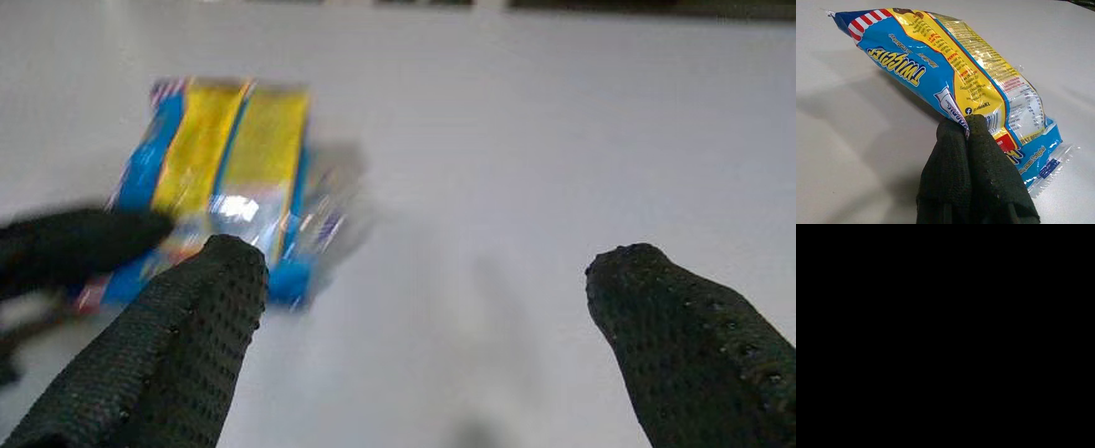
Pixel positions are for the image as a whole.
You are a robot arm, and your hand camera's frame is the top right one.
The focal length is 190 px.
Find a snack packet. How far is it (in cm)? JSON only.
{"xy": [950, 80], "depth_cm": 10.2}
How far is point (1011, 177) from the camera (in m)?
0.061
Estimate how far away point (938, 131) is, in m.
0.089
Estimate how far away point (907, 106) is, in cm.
14.9
